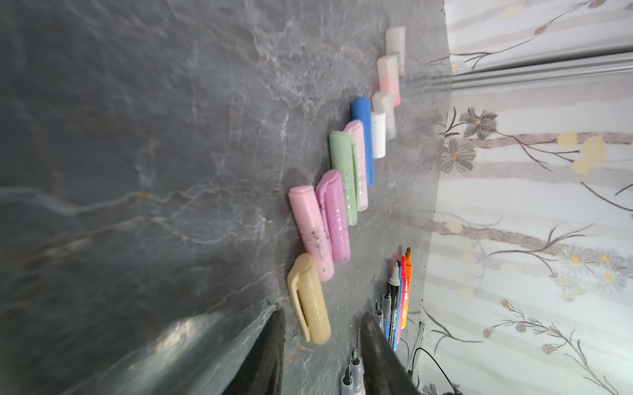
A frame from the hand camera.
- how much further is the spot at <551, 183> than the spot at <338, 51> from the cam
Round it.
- 44 centimeters farther.
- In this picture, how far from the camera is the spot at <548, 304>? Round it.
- 57 centimeters from the camera.
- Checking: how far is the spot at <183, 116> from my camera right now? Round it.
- Approximately 6 centimeters.
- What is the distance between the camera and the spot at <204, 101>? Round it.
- The camera is 7 centimeters from the spot at <204, 101>.
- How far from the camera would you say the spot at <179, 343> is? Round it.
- Approximately 7 centimeters.
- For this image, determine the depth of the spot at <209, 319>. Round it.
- The spot at <209, 319> sits about 8 centimeters away.
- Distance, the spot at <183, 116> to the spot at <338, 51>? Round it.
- Straight line: 10 centimeters.
